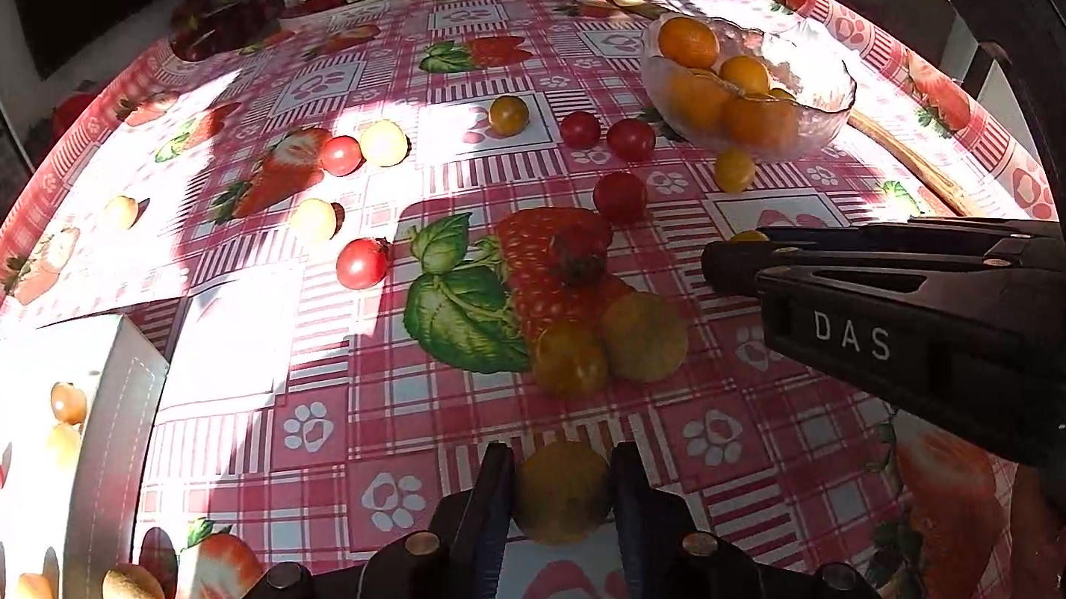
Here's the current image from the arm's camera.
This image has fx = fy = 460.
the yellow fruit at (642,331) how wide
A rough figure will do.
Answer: 24 millimetres
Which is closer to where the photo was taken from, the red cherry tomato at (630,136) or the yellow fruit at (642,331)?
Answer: the yellow fruit
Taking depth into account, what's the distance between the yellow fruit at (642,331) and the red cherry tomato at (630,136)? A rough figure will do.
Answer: 116 millimetres
